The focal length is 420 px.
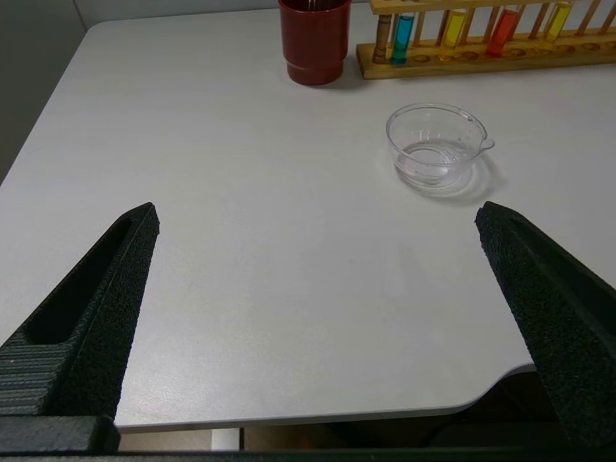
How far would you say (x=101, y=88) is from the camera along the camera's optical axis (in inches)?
19.58

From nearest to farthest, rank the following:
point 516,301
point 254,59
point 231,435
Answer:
1. point 516,301
2. point 231,435
3. point 254,59

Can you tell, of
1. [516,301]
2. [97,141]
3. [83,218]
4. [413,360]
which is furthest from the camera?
[97,141]

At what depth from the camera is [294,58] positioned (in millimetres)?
476

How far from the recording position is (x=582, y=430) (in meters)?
0.08

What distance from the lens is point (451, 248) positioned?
343mm

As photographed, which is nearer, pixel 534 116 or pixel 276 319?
pixel 276 319

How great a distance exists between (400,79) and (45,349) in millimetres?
493

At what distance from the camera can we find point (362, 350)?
290 mm

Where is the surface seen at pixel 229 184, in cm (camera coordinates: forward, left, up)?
(39.4, 7.6, 4.5)

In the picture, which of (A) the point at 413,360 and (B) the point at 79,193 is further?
(B) the point at 79,193

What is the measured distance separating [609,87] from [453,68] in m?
0.17

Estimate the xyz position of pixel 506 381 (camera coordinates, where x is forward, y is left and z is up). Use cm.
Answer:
(29.3, -13.7, -10.4)

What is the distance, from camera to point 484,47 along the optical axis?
50.5 centimetres

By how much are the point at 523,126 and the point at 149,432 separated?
0.44 m

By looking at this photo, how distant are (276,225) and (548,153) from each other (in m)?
0.28

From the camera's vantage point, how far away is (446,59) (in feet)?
1.63

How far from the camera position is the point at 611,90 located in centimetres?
47.3

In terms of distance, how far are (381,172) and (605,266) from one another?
19.3 cm

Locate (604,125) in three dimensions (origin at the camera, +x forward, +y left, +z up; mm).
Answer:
(435, -304, 108)

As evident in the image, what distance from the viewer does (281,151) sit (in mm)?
421

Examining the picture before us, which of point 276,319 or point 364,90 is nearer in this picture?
point 276,319

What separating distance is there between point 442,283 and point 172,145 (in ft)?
0.98
